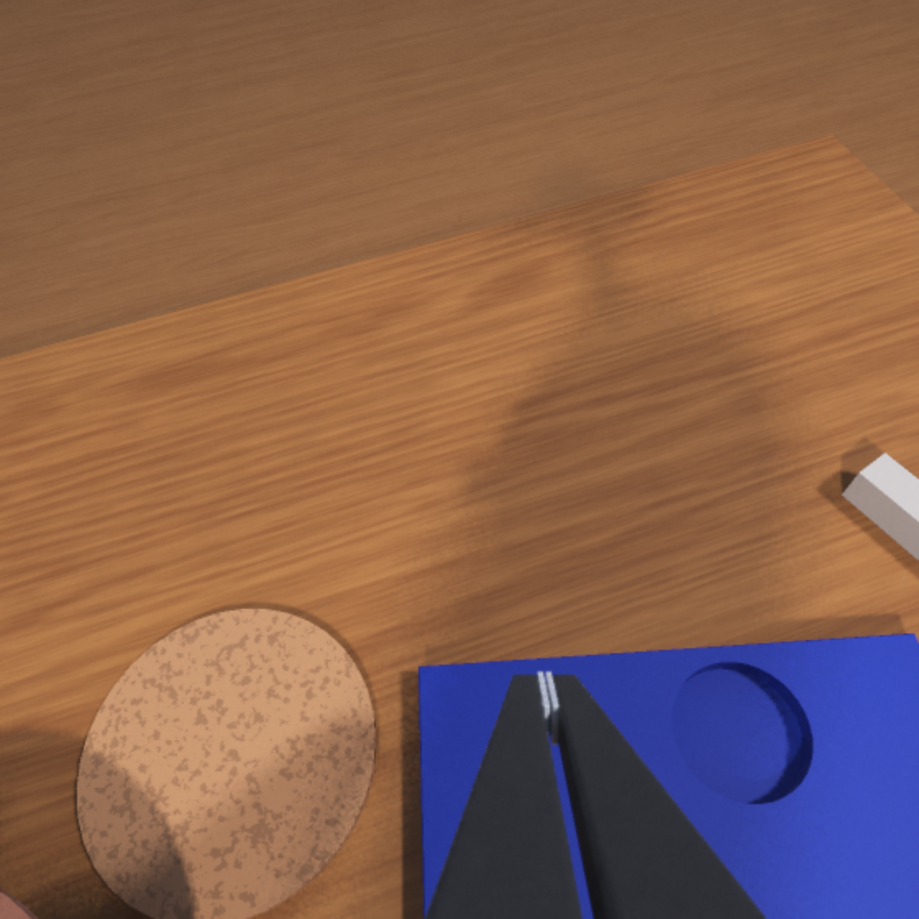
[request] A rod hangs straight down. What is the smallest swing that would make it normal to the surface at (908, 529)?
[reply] Approximately 90 deg
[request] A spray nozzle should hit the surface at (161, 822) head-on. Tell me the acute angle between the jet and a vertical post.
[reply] Approximately 0 deg
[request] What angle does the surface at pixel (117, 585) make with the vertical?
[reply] Approximately 90 deg
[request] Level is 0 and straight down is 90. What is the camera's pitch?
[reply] Approximately 57 deg
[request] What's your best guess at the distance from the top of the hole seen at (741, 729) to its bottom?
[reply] Approximately 0.8 centimeters
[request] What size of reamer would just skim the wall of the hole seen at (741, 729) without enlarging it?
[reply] Approximately 4.3 centimeters
